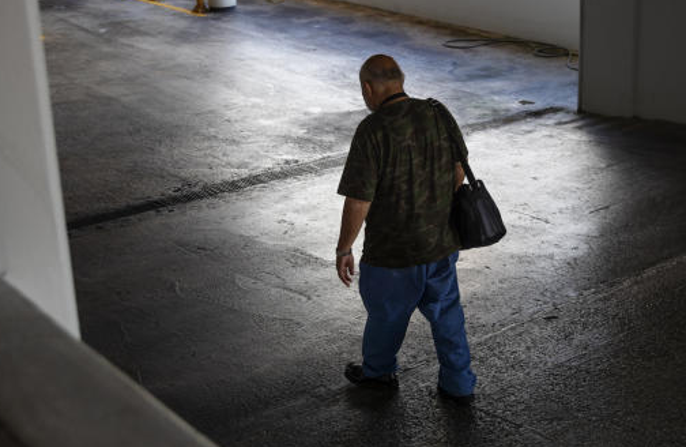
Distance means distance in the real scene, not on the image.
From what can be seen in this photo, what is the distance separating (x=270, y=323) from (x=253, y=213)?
2239 millimetres

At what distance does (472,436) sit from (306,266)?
105 inches

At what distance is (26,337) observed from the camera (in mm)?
2015

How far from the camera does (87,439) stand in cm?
170

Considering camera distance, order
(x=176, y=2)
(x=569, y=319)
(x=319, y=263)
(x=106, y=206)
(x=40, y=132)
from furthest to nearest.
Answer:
(x=176, y=2) → (x=106, y=206) → (x=319, y=263) → (x=569, y=319) → (x=40, y=132)

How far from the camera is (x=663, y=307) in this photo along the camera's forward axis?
653 cm

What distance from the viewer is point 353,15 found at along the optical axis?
60.7ft

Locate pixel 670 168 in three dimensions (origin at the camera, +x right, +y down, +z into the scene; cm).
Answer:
(283, -47, 943)

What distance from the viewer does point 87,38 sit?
55.3 feet

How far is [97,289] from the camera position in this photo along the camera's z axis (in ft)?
24.4

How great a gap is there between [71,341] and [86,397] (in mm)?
229

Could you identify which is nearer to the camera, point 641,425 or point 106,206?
point 641,425

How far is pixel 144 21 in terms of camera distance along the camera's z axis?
1826 cm

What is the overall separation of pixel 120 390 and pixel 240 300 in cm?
530

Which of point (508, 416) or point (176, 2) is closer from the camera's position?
point (508, 416)

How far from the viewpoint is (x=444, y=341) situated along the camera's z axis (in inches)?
215

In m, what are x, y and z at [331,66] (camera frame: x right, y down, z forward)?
(-0.15, -2.07, 14.62)

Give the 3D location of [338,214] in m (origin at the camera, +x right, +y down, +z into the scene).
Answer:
(-0.03, -0.07, 8.72)

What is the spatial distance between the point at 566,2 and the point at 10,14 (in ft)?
45.0

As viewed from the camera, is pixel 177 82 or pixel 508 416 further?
pixel 177 82

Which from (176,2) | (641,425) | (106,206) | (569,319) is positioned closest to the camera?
(641,425)

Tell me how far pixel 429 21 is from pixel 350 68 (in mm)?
3814

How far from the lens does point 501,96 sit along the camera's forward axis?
1271 centimetres
